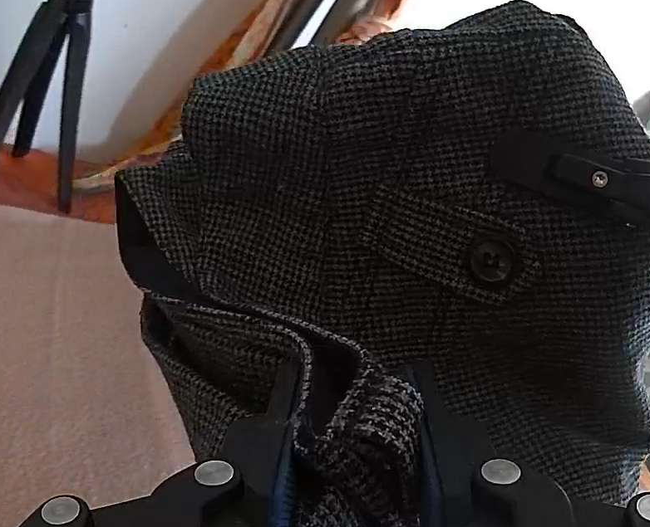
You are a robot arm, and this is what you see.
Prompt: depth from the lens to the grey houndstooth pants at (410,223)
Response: 15.9 cm, roughly.

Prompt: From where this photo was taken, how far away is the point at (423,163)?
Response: The camera is 15.8 cm from the point at (423,163).

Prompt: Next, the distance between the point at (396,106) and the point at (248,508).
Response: Close to 12.7 cm.

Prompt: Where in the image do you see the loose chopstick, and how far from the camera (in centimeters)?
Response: This photo doesn't show any loose chopstick.

